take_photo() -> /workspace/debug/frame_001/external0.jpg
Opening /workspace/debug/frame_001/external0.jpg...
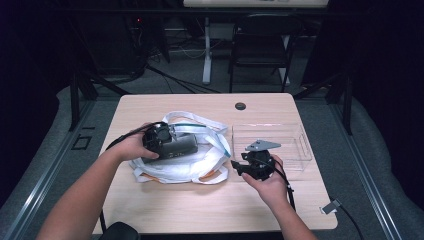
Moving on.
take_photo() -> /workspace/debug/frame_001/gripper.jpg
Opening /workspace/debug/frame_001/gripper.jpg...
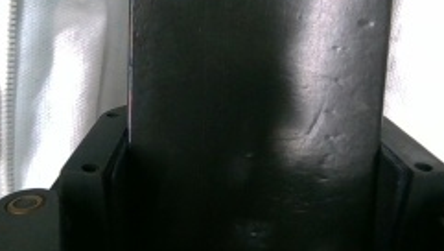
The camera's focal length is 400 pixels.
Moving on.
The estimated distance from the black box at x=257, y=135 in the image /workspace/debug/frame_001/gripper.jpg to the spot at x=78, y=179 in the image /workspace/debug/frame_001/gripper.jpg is 3.4cm.
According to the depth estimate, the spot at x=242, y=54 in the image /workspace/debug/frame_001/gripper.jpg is 7.6cm from the camera.
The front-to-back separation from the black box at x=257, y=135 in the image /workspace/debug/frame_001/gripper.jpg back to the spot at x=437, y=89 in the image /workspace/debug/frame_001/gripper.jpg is 5.6cm.
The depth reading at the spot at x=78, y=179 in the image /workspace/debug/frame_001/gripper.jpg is 7.0cm.
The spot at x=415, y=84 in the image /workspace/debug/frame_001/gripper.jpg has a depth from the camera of 13.4cm.
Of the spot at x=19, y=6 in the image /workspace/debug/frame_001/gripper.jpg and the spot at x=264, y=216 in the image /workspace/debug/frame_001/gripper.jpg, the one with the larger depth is the spot at x=19, y=6 in the image /workspace/debug/frame_001/gripper.jpg.
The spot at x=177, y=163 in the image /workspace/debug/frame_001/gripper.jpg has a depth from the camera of 7.9cm.
